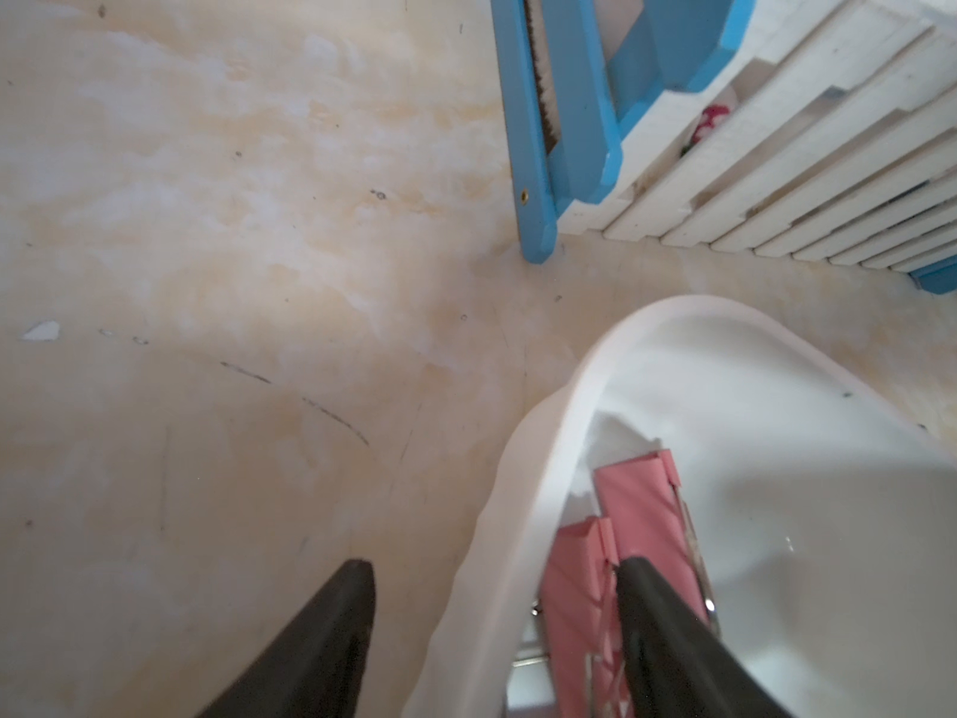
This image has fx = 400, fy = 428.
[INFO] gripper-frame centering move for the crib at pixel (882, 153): 5.6in right, then 3.3in up
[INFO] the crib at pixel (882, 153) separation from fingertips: 7.6in
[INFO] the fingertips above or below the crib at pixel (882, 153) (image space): below
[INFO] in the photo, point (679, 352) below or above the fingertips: above
